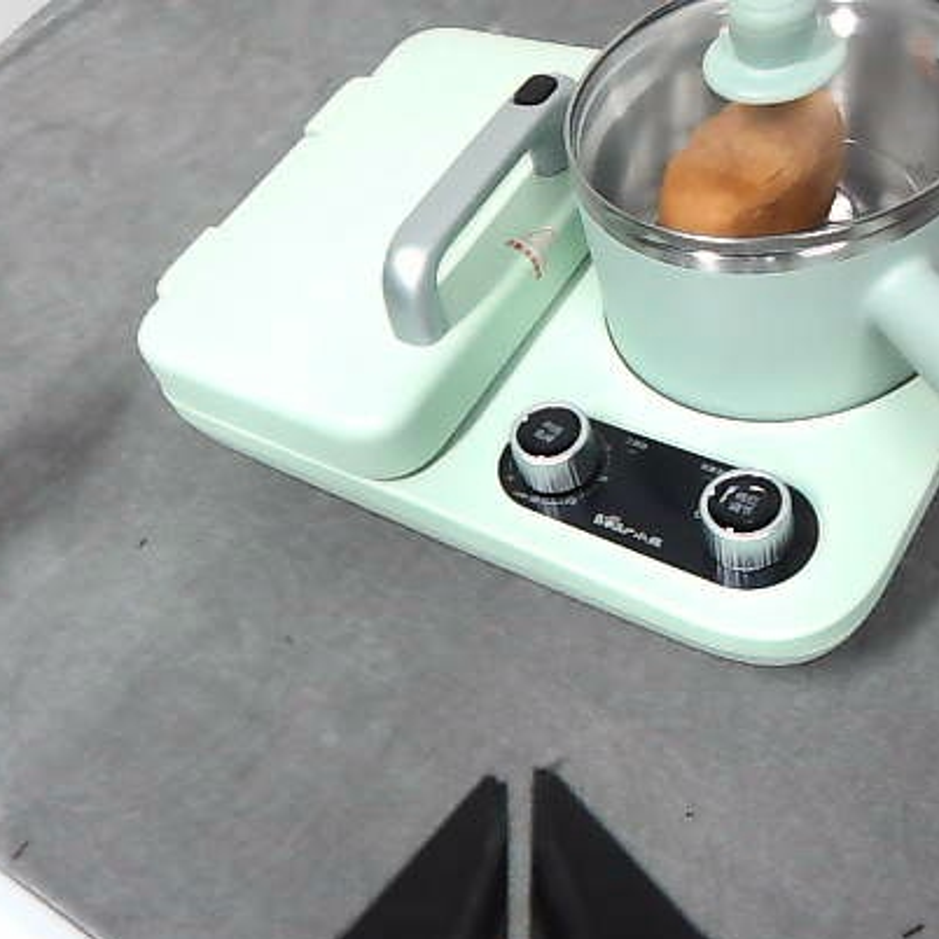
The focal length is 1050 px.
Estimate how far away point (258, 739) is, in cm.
45.8
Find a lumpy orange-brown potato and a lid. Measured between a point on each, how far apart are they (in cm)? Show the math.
Lumpy orange-brown potato: at (757, 174), depth ~ 38.2 cm
Lid: at (919, 87), depth ~ 39.1 cm
Gap in the image plane ~ 7.0 cm
Depth gap = 39.1 - 38.2 = 0.9 cm
Straight-line distance = sqrt(gap in the image plane**2 + depth gap**2) = sqrt(7.0**2 + 0.9**2) = 7.1 cm
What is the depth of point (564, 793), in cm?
11.9
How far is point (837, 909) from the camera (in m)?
0.37
